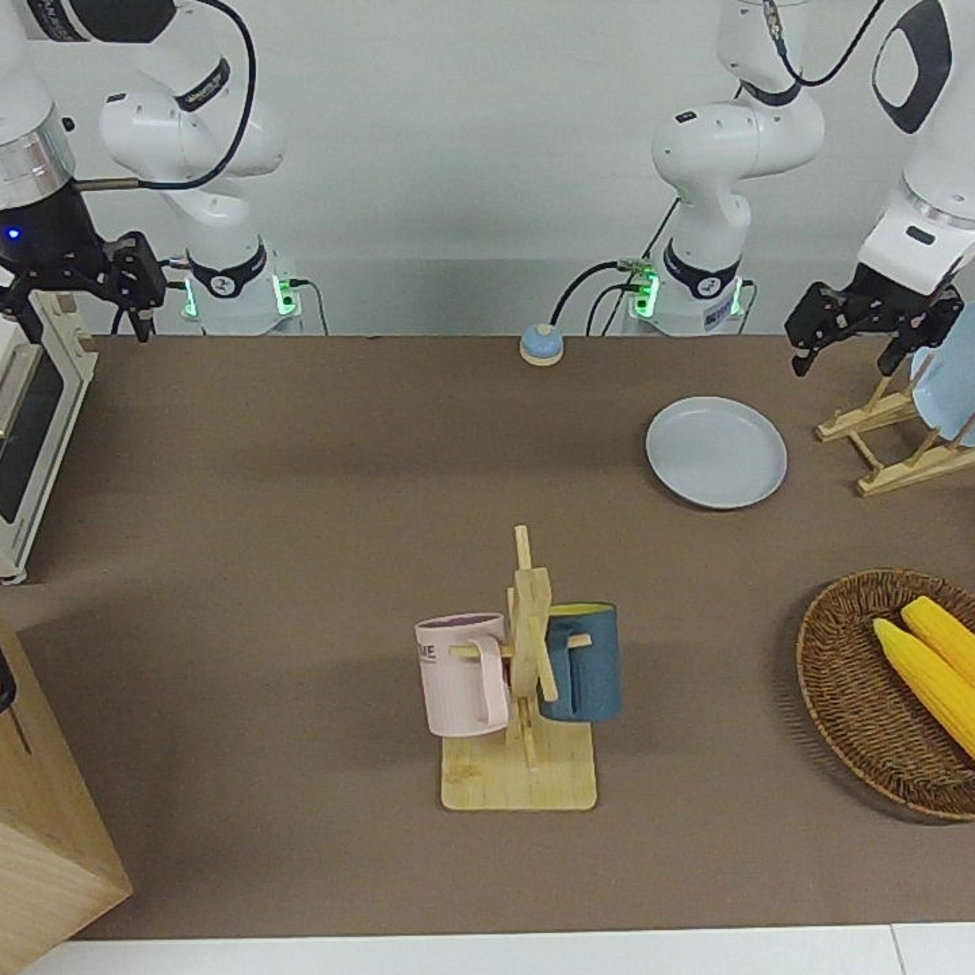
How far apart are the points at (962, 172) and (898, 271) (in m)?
0.080
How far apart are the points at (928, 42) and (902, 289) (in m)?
0.189
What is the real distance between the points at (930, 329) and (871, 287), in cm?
12.3
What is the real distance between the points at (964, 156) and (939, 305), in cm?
19.2
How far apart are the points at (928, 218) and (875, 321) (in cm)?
12.4
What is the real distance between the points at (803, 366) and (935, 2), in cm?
31.4
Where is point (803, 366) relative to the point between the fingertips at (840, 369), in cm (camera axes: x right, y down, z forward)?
-4.7, 0.1, -2.5
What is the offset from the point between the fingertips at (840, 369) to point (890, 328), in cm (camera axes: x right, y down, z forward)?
2.1, -3.0, -6.1
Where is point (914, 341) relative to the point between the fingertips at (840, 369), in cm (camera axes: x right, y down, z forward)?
5.3, -2.0, -4.3
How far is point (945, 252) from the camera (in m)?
0.646
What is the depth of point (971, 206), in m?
0.636
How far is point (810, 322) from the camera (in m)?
0.769
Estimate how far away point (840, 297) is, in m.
0.757
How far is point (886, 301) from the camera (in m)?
0.729
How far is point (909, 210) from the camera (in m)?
0.663
